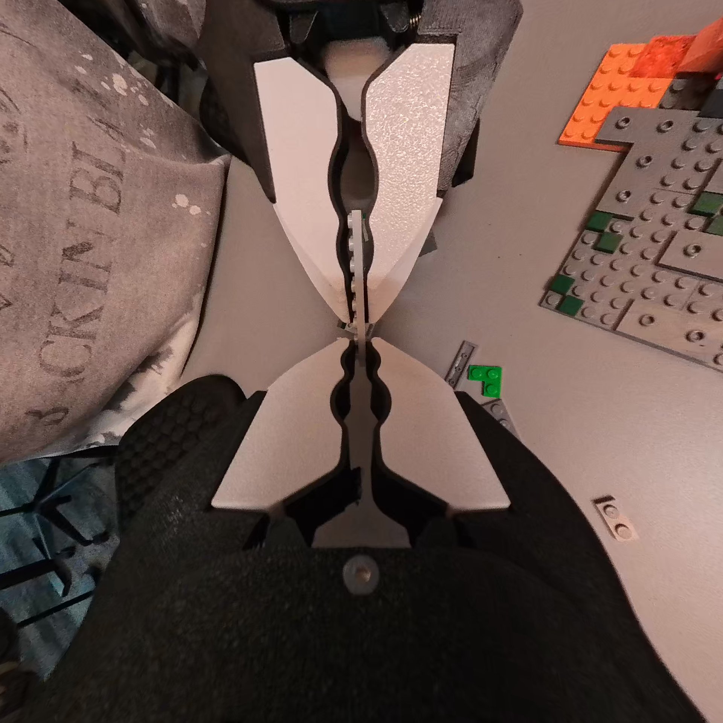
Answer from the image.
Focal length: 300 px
<question>In the actual world, the pale table at (544, 422) is how far from the plate at (357, 266)? Report lengths in centimetres. Answer in a sentence.</question>
<answer>Measured in 3D, the distance from the pale table at (544, 422) to the plate at (357, 266) is 11.8 centimeters.</answer>
<question>Say whether the surface at (64, 470) is located less than 500 centimeters from the camera that shot this.</question>
<answer>yes</answer>
<question>Not the pixel distance, the real one: how far is the surface at (102, 68) from the surface at (173, 348)? Report lengths in centimetres. Answer in a sentence.</question>
<answer>Going straight from the surface at (102, 68) to the surface at (173, 348) covers 20.4 centimeters.</answer>
<question>From the viewpoint of this shot, is the pale table at (544, 422) under 9.4 centimeters away?</question>
<answer>no</answer>
<question>I'd like to know the distance between the surface at (21, 624) and the surface at (544, 207). Report lengths in centimetres. Answer in a sentence.</question>
<answer>The direct distance between the surface at (21, 624) and the surface at (544, 207) works out to 249.4 centimeters.</answer>
<question>Find the depth of the surface at (544, 207). Report lengths in centimetres. Answer in a sentence.</question>
<answer>In camera coordinates, the surface at (544, 207) has a depth of 16.0 centimeters.</answer>
<question>What's the z-distance of the plate at (357, 266) from the camera? Report lengths in centimetres. Answer in a sentence.</question>
<answer>The plate at (357, 266) has a depth from the camera of 11.7 centimeters.</answer>
<question>Give the depth of the surface at (173, 348) relative to the camera. Report lengths in centimetres. Answer in a sentence.</question>
<answer>The surface at (173, 348) sits 27.0 centimeters from the camera.</answer>
